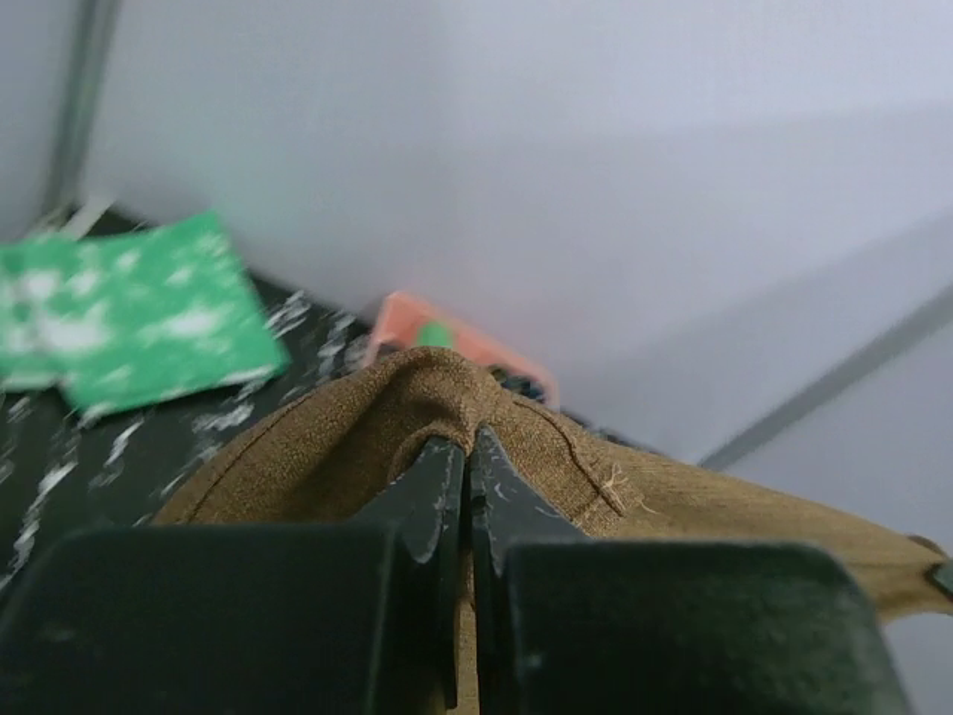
Is the cloth at [140, 319] more than 580 mm wide, edge to edge? (yes/no) Answer: no
Camera-to-cloth at [140, 319] range? Answer in mm. Leave out the unit. Answer: 654
